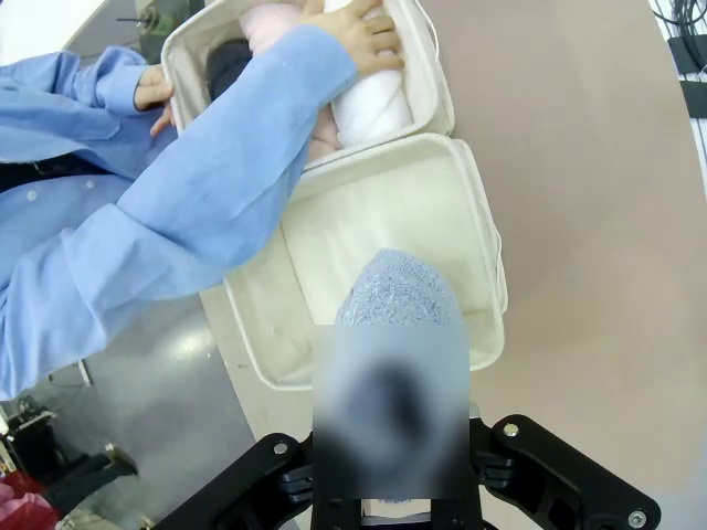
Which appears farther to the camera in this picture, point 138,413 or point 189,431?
point 138,413

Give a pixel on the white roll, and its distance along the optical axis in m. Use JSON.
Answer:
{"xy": [371, 105], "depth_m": 0.370}

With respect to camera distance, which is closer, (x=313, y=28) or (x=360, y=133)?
(x=313, y=28)

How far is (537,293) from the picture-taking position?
0.46 m

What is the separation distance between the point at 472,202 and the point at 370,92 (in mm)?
149

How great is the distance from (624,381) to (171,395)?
92.73 inches

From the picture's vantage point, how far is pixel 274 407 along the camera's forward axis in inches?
72.71

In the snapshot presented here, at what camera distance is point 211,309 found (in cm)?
185.8

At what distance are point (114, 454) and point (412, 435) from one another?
375.7cm

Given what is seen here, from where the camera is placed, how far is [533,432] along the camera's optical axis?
96 millimetres

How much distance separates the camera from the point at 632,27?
329mm

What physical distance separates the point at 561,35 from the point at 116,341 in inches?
107.03

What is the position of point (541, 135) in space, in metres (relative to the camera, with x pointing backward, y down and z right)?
(-0.410, -0.156, 0.219)

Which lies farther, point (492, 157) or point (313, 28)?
point (492, 157)

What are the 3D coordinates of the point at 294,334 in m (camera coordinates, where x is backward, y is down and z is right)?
(-0.527, 0.086, -0.077)

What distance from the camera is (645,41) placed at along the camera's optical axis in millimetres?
328

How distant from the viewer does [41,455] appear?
10.486 feet

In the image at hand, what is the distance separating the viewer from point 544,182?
16.62 inches
